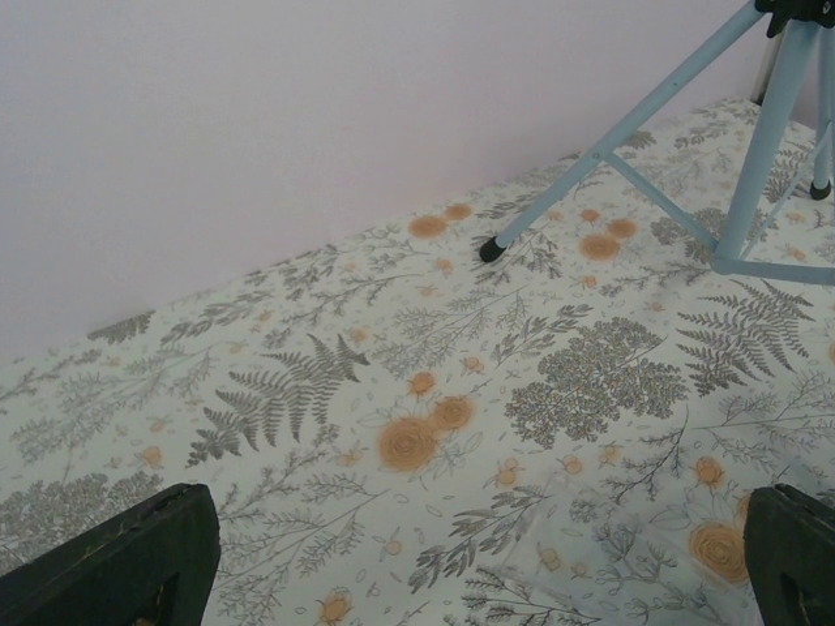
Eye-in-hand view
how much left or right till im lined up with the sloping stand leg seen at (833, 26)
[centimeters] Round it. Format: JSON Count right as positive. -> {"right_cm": 20}
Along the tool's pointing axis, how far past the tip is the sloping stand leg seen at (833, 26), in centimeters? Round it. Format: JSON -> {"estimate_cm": 28}
